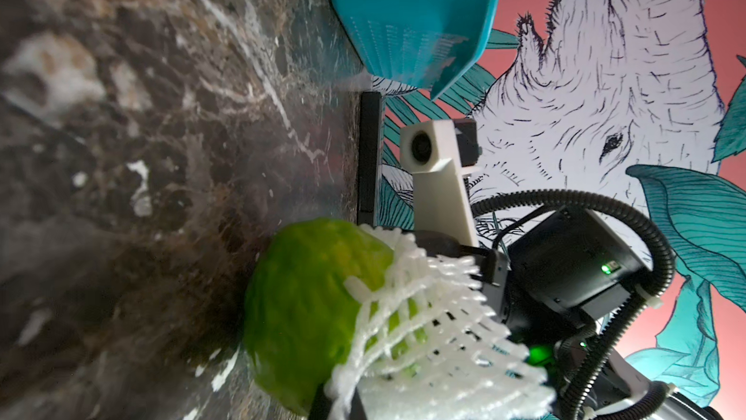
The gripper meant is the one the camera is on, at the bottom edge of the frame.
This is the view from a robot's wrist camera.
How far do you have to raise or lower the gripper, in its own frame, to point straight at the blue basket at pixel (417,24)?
Up: 9.9 cm.
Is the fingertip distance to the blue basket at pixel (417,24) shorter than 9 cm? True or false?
False.
